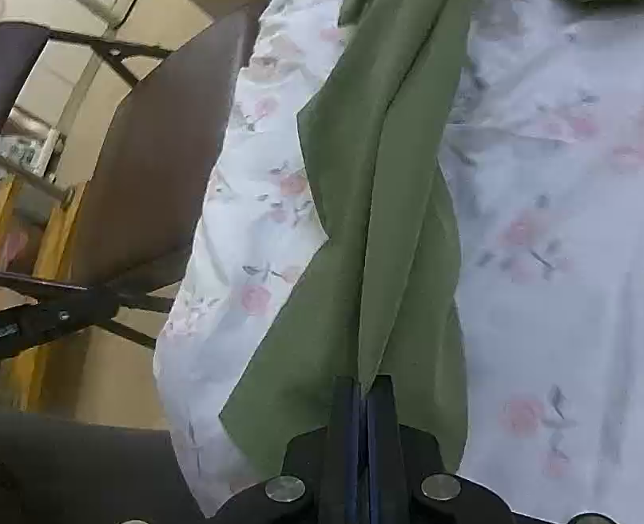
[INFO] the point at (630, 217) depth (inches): 8.5
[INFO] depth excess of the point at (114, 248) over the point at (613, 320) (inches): 14.8
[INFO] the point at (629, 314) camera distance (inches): 7.9
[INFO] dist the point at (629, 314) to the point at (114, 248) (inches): 22.0
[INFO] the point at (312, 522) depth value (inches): 3.0
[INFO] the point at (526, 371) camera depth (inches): 8.8
